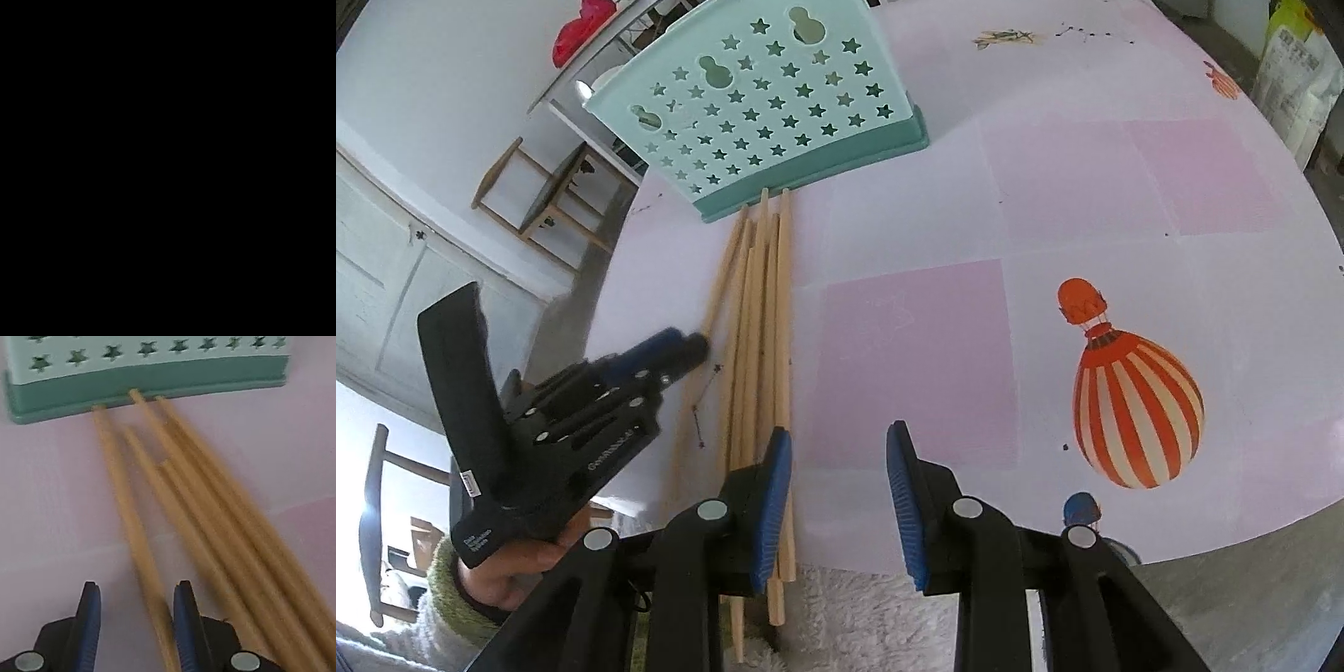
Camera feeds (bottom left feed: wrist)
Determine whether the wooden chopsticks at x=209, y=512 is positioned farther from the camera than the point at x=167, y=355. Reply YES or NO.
NO
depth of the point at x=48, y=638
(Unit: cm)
~8.7 centimetres
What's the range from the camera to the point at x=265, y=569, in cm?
~14.3 centimetres
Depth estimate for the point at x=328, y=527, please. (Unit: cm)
~16.9 centimetres
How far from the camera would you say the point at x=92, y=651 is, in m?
~0.097 metres
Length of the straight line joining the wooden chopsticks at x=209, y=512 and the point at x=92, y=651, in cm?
~7.9 centimetres
